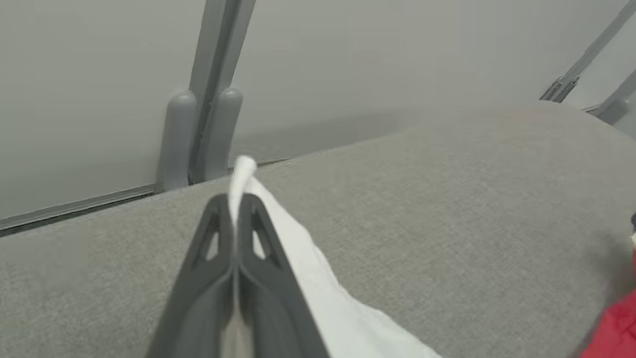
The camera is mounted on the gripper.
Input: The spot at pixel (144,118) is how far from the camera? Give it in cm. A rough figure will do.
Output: 46
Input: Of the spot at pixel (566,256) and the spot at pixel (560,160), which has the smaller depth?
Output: spot at pixel (566,256)
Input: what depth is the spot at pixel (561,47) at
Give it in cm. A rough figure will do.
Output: 91
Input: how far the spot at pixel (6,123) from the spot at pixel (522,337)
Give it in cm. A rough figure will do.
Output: 47
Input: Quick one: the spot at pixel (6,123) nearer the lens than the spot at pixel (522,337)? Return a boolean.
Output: false
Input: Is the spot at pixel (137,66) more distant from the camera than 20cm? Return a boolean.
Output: true
